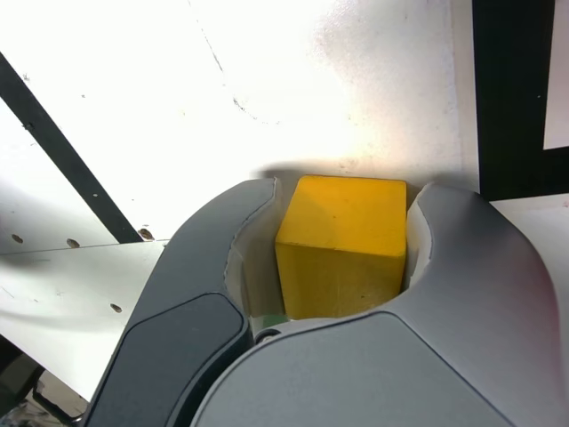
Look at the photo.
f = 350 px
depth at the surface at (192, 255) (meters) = 0.088
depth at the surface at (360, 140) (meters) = 0.124
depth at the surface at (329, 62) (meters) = 0.110
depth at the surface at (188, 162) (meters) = 0.152
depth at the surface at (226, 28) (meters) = 0.112
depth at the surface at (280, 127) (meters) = 0.129
